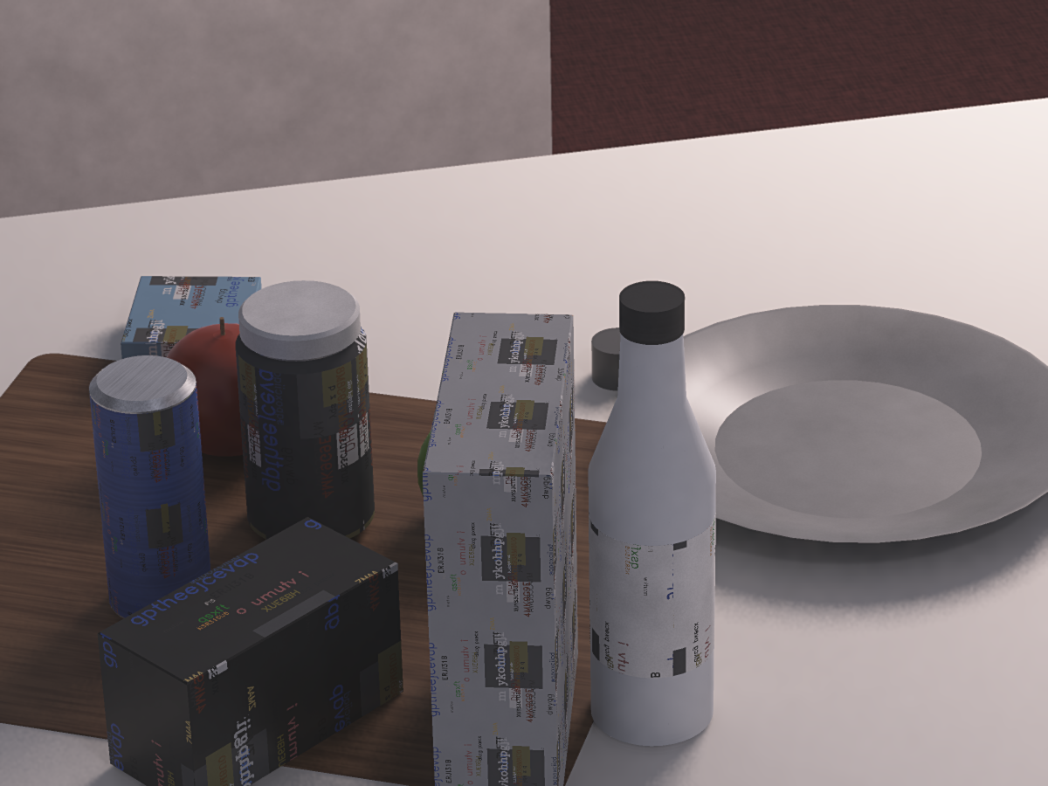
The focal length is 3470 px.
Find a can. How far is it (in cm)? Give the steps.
Position in the image: (148, 479)
Edges: (99, 490), (202, 480)
Size in pixels = sqrt((202 - 99)**2 + (490 - 480)**2) = 103 px
Physical size ~ 5.2 cm
Depth = focal length * physical size / size in pixels = 3470 * 5.2 / 103 = 175.2 cm
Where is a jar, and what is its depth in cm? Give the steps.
Position in the image: (305, 409)
Edges: (240, 413), (369, 407)
Size in pixels = sqrt((369 - 240)**2 + (413 - 407)**2) = 129 px
Physical size ~ 6.7 cm
Depth = focal length * physical size / size in pixels = 3470 * 6.7 / 129 = 180.2 cm
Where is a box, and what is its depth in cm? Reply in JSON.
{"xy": [502, 551], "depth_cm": 153.9}
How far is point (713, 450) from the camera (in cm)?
190.1
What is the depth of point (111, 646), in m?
1.626
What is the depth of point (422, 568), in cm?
181.2
